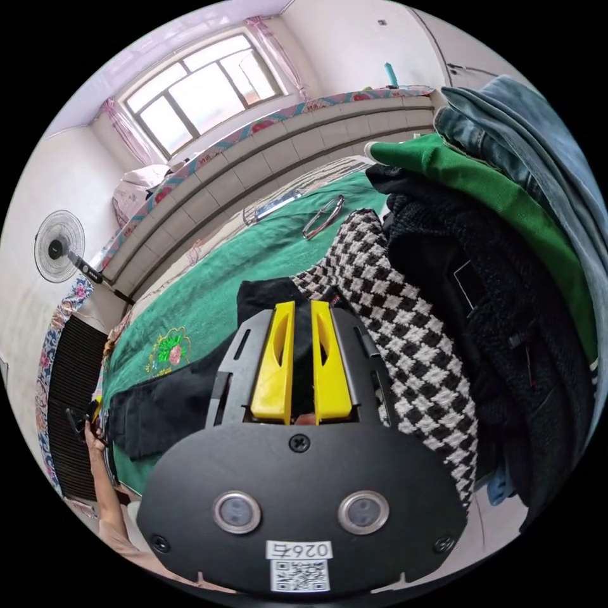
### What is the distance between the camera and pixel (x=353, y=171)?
59.7 cm

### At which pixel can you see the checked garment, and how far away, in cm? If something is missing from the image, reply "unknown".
(x=405, y=330), 18.0 cm

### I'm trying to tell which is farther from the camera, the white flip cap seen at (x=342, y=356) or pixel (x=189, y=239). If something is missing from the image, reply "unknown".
unknown

